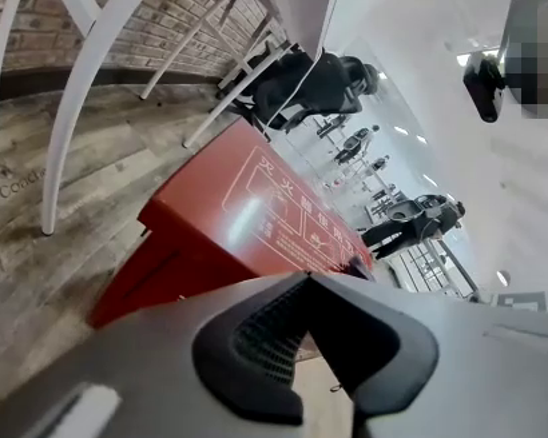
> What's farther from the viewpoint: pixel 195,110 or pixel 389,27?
pixel 389,27
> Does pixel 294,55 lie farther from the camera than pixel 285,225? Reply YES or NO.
YES
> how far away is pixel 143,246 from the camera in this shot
~16 centimetres
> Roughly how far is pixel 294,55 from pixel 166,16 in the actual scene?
~77 centimetres
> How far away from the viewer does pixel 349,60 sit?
~88 centimetres
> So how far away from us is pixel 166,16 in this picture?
~57 centimetres
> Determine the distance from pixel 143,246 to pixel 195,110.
~134 centimetres
